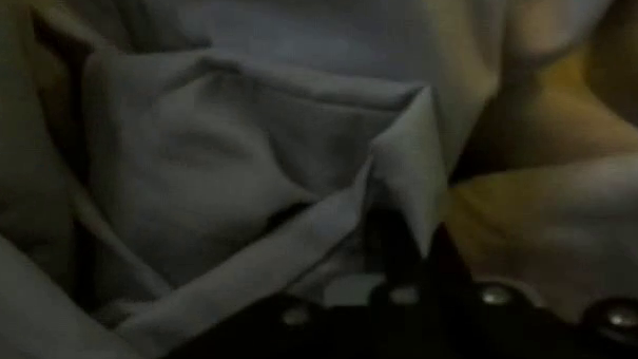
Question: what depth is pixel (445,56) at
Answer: 154 millimeters

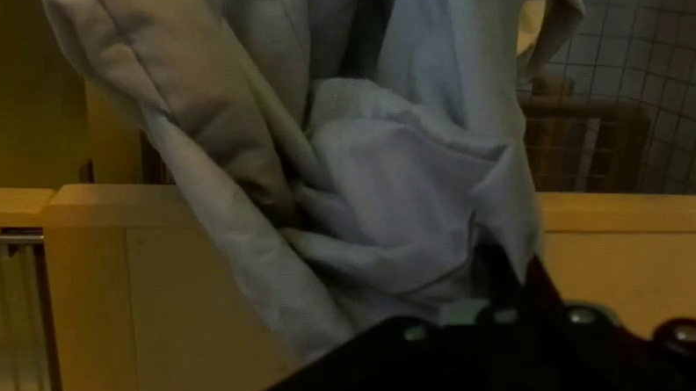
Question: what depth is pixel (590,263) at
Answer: 444 millimeters

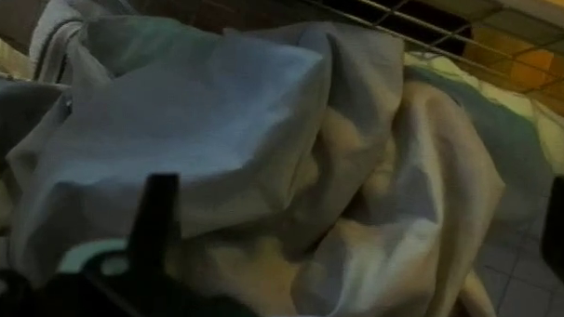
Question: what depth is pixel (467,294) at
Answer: 399 millimeters

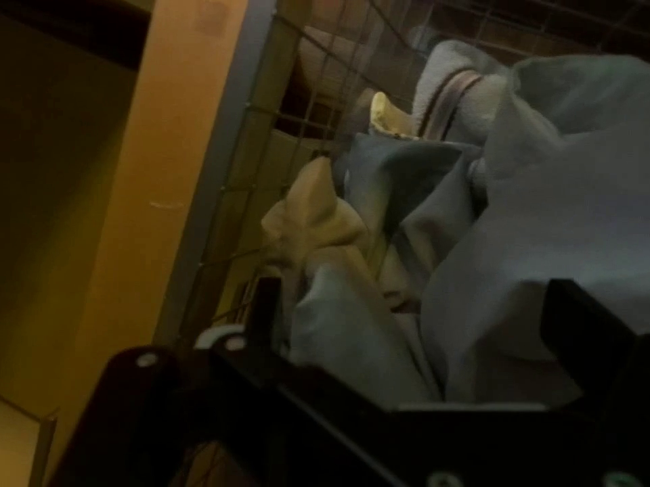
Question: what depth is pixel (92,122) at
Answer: 667 millimeters

